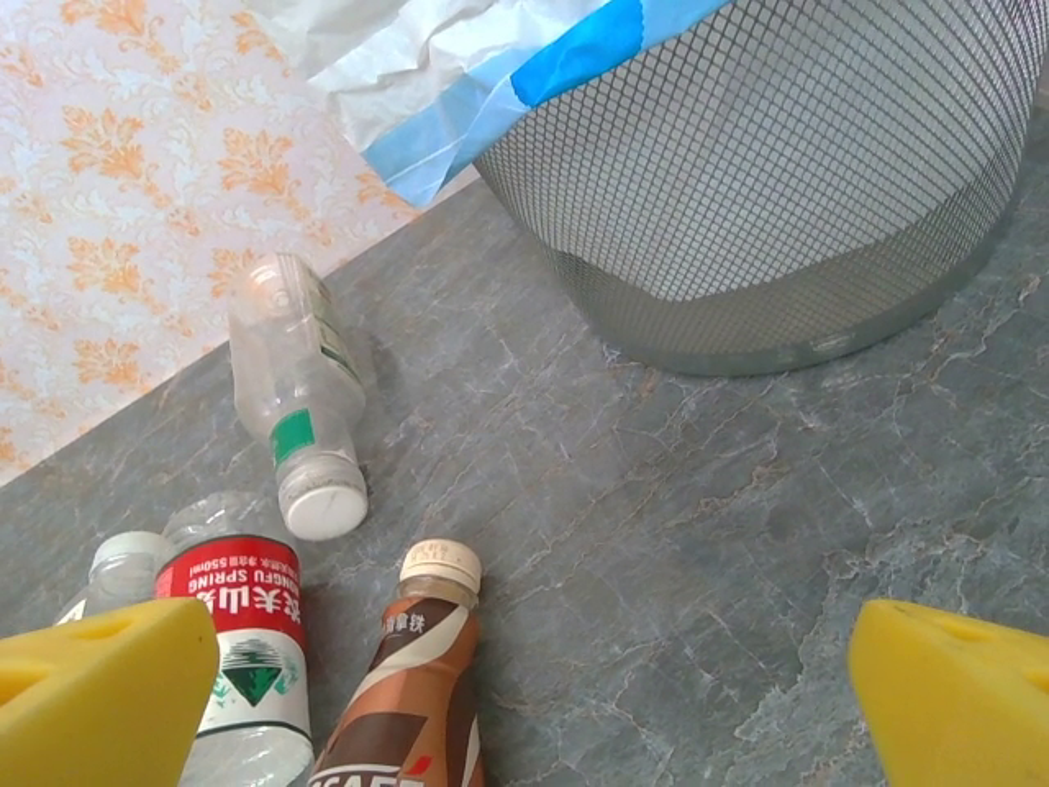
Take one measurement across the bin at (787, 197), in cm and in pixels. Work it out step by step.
True span: about 20.4 cm
Edges: (490, 188), (1015, 188)
Span in pixels = 1015 - 490 = 525 px
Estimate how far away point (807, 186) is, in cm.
19.8
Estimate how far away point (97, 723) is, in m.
0.071
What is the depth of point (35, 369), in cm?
51.7
